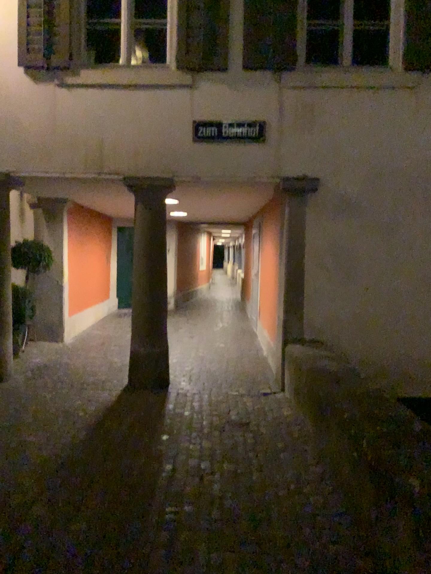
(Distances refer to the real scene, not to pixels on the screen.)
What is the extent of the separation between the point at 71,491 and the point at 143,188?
301 centimetres

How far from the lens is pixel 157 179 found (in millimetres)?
4926

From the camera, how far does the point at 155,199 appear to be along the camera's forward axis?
496 cm

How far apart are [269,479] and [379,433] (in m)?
0.97

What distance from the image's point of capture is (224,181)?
499 centimetres

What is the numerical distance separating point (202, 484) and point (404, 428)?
1362 millimetres

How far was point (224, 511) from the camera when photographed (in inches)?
111

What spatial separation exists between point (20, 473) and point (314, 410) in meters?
2.09

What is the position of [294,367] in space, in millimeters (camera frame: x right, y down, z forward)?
(784, 859, 4672)

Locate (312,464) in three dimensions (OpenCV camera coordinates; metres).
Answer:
(0.70, 1.33, 3.42)

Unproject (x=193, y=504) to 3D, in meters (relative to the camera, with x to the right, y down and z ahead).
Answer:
(-0.13, 1.36, 2.88)

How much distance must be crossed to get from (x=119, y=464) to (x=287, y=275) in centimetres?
255

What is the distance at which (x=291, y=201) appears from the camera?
492 centimetres

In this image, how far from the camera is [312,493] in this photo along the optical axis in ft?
10.0

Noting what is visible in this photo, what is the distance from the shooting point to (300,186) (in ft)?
16.1

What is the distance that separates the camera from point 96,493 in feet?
9.71

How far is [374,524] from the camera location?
244cm
